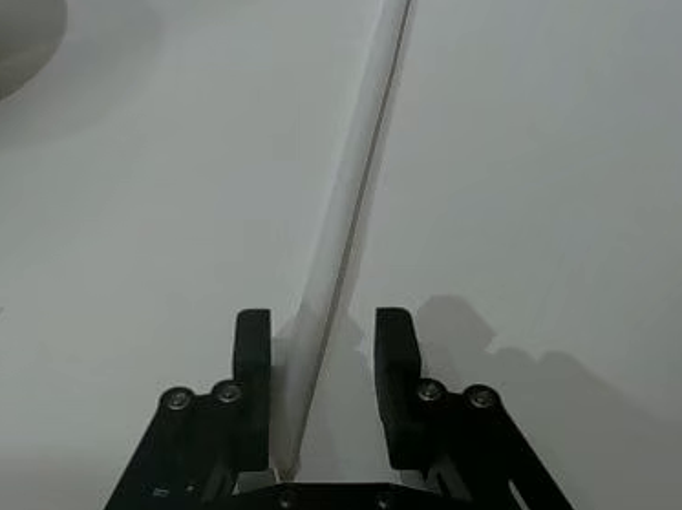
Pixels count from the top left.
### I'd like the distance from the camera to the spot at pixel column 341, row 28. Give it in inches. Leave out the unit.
9.9

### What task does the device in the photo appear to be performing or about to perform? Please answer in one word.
Grasping

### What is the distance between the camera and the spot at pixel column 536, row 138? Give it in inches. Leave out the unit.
9.0

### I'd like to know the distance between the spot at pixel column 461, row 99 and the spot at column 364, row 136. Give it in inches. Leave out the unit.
1.4

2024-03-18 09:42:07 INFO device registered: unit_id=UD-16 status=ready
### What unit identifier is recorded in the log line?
The unit identifier recorded in the log line is UD-16.

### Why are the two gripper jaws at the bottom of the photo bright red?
The two gripper jaws are not bright red; they are black.

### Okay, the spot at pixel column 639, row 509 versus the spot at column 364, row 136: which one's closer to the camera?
spot at pixel column 639, row 509

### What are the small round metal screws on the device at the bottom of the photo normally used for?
Screws are normally used to fasten parts together.

